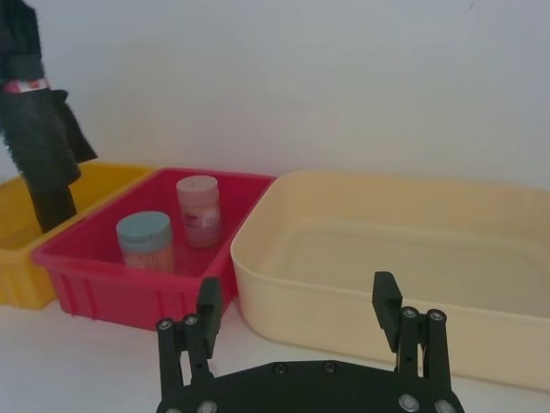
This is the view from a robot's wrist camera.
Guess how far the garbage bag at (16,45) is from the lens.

321 mm

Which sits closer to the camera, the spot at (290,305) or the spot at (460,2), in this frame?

the spot at (290,305)

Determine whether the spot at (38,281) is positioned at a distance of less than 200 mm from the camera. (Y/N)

N

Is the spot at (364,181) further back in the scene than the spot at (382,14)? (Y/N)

Y

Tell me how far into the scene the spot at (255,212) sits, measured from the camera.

385 mm

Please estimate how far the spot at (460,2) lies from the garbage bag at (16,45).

441 mm

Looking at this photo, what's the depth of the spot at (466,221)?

456 mm

